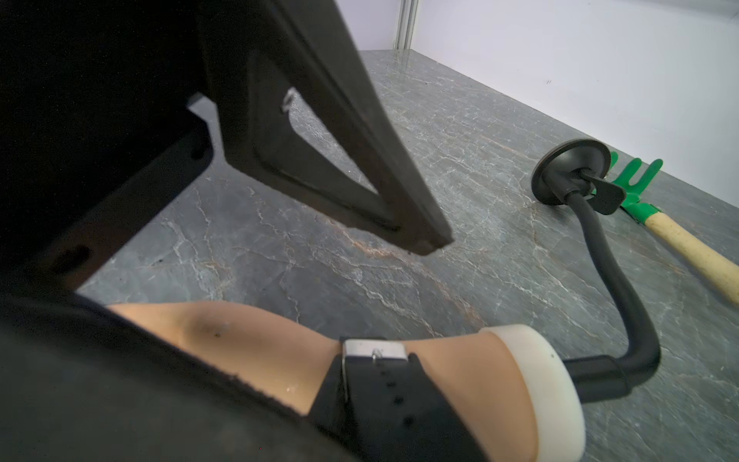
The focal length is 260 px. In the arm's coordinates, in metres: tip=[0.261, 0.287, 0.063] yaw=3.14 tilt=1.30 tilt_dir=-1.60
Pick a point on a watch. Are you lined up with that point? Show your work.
Watch: at (384, 395)
Where the gripper would land if it went straight down: (363, 412)
Gap right in the picture ~ -0.001 m
Gap up in the picture ~ -0.016 m, after correcting for the viewing angle (in raw pixels, the point is above the landing spot)
Picture right, in the arm's axes = (cos(yaw), sin(yaw)) = (cos(3.14), sin(3.14)) = (-1.000, 0.002)
Picture up, in the arm's axes = (-sin(yaw), cos(yaw)) = (-0.002, -1.000)
Move = gap right * picture right + gap up * picture up = -0.001 * (-1.000, 0.002) + (-0.016) * (-0.002, -1.000) = (0.001, 0.016) m
Goal = tip + move = (0.261, 0.287) + (0.001, 0.016) = (0.262, 0.303) m
Distance to move = sqrt(0.001**2 + 0.016**2) = 0.016 m
Lined up (within 0.02 m)? 0.016 < 0.02, so yes
